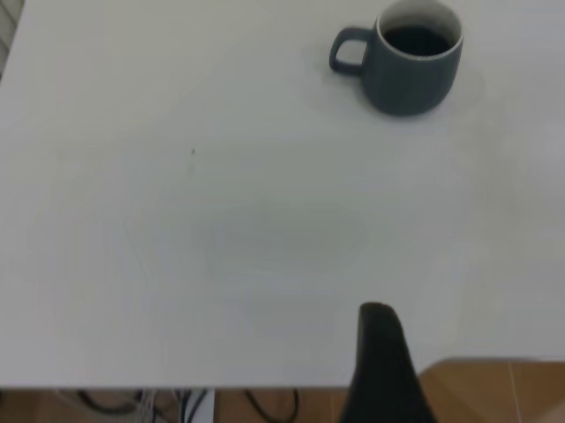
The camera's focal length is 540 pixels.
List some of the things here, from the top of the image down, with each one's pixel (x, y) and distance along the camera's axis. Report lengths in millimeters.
dark gray mug: [410, 63]; 491 mm
black cable: [127, 408]; 1233 mm

